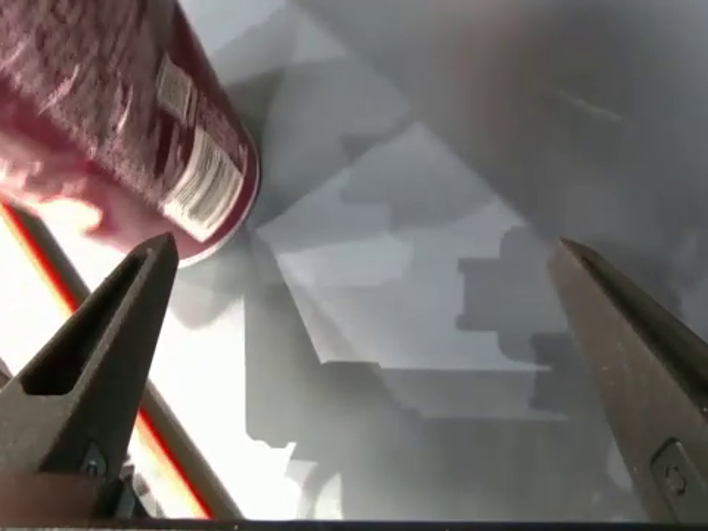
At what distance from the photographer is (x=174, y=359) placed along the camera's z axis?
170 millimetres

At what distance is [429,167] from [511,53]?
0.058m

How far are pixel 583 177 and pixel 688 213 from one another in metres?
0.036

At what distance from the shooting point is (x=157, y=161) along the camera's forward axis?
11.9 centimetres

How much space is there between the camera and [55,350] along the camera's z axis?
8.0 cm

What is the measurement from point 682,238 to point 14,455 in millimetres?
194

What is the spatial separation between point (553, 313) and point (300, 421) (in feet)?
0.306

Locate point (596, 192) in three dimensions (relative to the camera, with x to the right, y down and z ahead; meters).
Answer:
(0.086, -0.026, 0.175)

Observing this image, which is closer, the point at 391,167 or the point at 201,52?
the point at 201,52

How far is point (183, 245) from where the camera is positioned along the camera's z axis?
156 mm

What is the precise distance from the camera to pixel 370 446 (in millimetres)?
159

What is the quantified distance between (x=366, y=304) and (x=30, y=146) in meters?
0.112

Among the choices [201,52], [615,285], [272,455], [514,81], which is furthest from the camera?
[514,81]

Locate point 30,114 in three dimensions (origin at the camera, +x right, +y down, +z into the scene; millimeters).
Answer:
(-57, -27, 82)

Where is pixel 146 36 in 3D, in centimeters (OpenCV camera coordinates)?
(-4.5, -5.0, 10.2)

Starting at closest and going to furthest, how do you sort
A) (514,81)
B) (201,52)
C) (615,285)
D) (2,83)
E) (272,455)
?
(2,83) < (615,285) < (201,52) < (272,455) < (514,81)

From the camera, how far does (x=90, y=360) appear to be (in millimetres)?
78

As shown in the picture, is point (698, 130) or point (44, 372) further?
point (698, 130)

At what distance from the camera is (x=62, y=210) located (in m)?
0.112

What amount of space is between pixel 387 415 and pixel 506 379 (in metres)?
0.041

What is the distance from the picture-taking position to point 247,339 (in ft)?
0.557

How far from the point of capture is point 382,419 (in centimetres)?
16.1

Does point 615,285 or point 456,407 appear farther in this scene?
point 456,407
